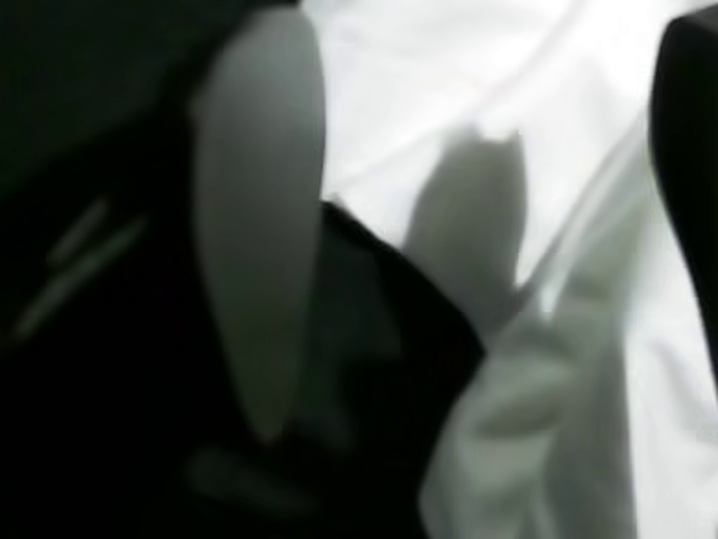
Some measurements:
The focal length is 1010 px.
<question>What depth does the camera see pixel <587, 2> at? (Unit: centimetres)</question>
<answer>20</answer>
<question>Say which is more distant from the camera: pixel <237, 113> or pixel <519, 143>.</question>
<answer>pixel <519, 143></answer>
<question>What depth does the camera see pixel <335, 421> at? (Unit: centimetres)</question>
<answer>22</answer>
<question>Tell me the distance from the camera to pixel <259, 203>. (Unit: centimetres)</question>
<answer>10</answer>
<question>Pixel <222, 181> is how far from the camera? (Unit: centimetres)</question>
<answer>9</answer>
<question>Pixel <519, 143> to pixel <259, 203>, how far? (Unit: centimetres)</question>
<answer>11</answer>
